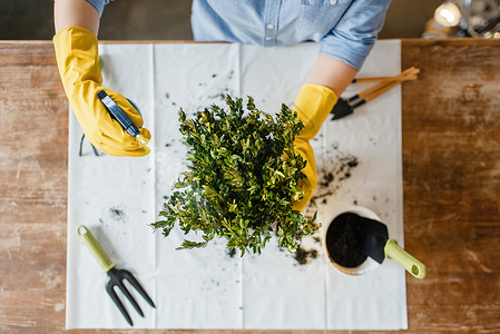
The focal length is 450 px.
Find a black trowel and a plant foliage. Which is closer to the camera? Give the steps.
Black trowel: pixel (388, 247), depth ≈ 87.9 cm
Plant foliage: pixel (239, 179), depth ≈ 70.4 cm
Depths: 70.4 < 87.9
Closer to the camera: plant foliage
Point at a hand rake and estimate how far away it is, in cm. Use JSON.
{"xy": [114, 275], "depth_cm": 98.1}
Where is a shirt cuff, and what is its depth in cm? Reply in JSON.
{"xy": [346, 49], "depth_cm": 91.3}
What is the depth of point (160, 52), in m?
1.018
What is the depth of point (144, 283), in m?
0.994
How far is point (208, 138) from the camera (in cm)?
72.2
